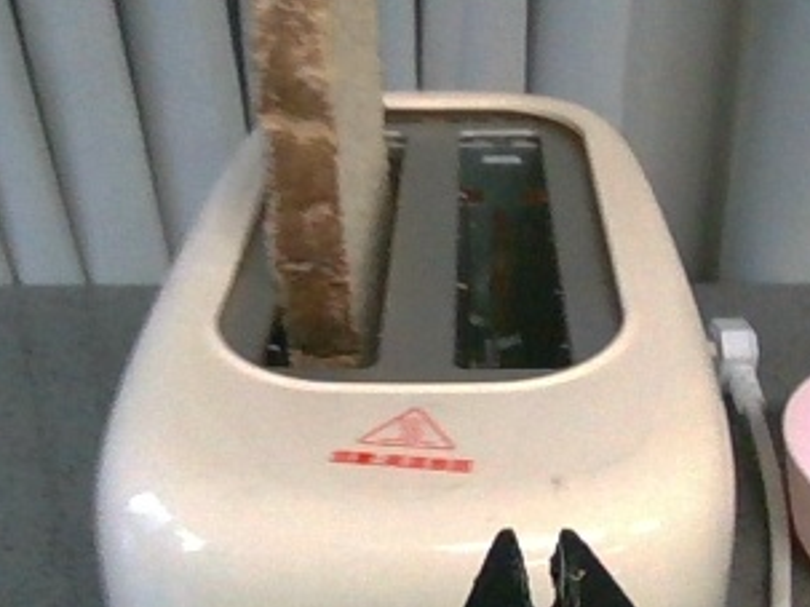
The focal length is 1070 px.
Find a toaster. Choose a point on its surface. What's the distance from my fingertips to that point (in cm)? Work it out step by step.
Where the fingertips would meet: pixel (512, 548), depth: about 10.2 cm
Toaster: pixel (298, 520), depth: about 17.5 cm
Forward = object depth - fingertip depth = 17.5 - 10.2 = 7.3 cm
Right of the fingertips: about -2.9 cm
Down from the fingertips: about 1.1 cm
Distance = sqrt(forward^2 + right^2 + down^2) = sqrt(7.3^2 + (-2.9)^2 + 1.1^2) = 7.9 cm
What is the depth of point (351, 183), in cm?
24.1
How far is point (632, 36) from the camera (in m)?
0.514
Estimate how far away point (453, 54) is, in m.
0.494
